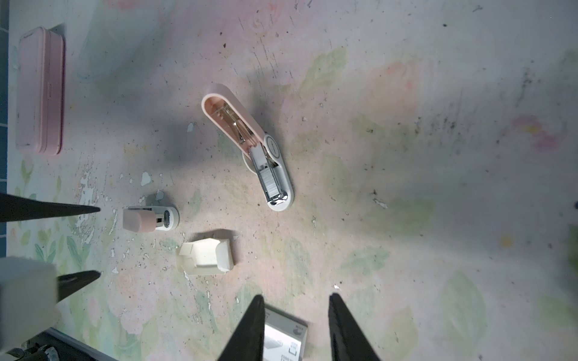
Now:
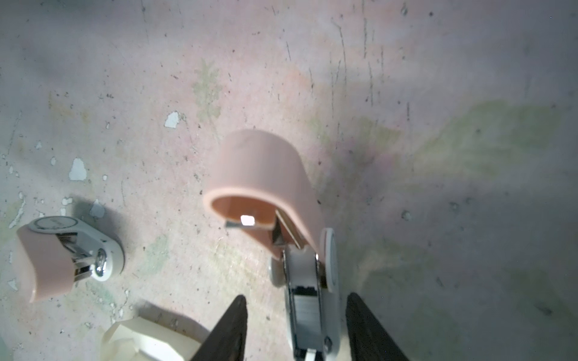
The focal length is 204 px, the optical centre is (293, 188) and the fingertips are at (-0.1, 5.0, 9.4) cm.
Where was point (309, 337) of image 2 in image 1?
[273, 190]
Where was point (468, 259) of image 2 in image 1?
[334, 124]
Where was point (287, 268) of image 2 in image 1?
[253, 158]
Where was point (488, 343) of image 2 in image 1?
[355, 159]
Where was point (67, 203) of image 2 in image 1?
[142, 200]
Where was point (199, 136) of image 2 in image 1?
[204, 129]
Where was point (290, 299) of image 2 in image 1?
[259, 174]
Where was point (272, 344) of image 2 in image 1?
[264, 218]
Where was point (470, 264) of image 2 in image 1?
[336, 126]
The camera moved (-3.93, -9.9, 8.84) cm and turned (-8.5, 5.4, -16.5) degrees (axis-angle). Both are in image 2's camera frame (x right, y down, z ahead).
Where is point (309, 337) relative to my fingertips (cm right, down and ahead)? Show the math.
Match in image 1: (273, 190)
Lens distortion: small
Corrected for the turn = (273, 190) rotated by (8.5, -5.4, 16.5) degrees = (258, 151)
Disparity in y = 151 − 337 = -186 px
Pixels from centre = 151 − 188 = -37 px
Depth = (focal length × move down − pixels from centre × move ahead) ÷ disparity = (204 × (-9.9) − (-37) × 8.84) ÷ (-186) = (-2019.6 − (-327.08)) ÷ (-186) = -1692.52 ÷ (-186) = 9.1 cm
Right of the camera ≈ 0.7 cm
Down from the camera ≈ 6.2 cm
From the fingertips = (right, down, depth) − fingertips = (0.7, 6.2, 9.1) − (-0.1, 5.0, 9.4) = (0.8, 1.2, -0.3) cm
Would the fingertips close on that exact spot? yes
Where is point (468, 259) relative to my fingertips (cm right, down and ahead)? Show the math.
Match in image 1: (334, 124)
Lens distortion: small, but non-square pixels can throw off triangulation
Estimated depth ≈ 8.9 cm
Right of the camera ≈ 7.7 cm
Down from the camera ≈ 2.9 cm
From the fingertips = (right, down, depth) − fingertips = (7.7, 2.9, 8.9) − (-0.1, 5.0, 9.4) = (7.8, -2.1, -0.5) cm
Would the fingertips close on that exact spot? no
